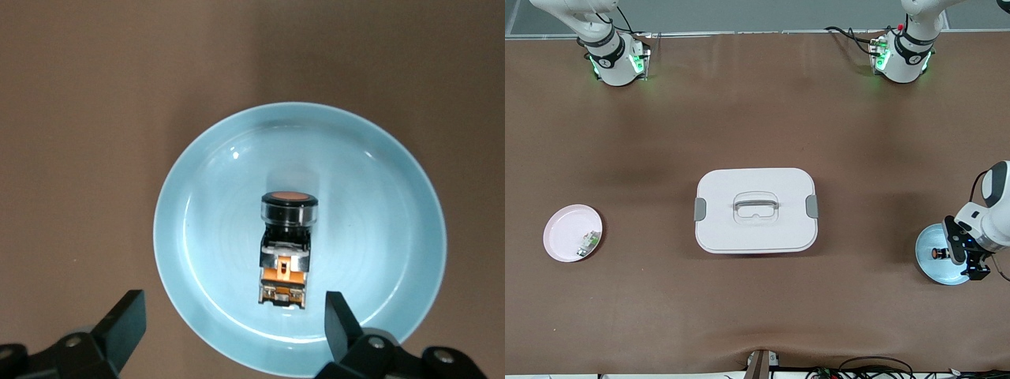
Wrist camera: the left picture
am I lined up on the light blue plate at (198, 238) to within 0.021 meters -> Nope
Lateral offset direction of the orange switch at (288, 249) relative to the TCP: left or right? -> right
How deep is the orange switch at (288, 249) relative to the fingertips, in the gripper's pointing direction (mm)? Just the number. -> 17
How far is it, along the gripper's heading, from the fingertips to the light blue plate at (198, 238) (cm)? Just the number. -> 5.7
